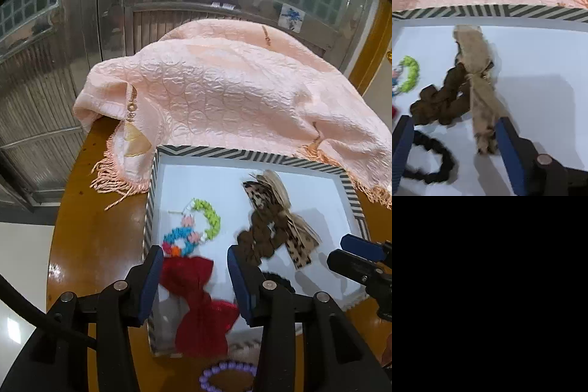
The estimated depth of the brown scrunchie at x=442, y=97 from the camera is 0.198 m.
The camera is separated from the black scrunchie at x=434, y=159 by 0.196 m.
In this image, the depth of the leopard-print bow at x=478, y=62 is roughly 0.191 m.
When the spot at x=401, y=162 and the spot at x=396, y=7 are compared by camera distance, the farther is the spot at x=396, y=7.
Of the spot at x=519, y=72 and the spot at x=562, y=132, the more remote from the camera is the spot at x=519, y=72.
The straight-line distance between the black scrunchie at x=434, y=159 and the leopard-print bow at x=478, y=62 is 0.110 m.
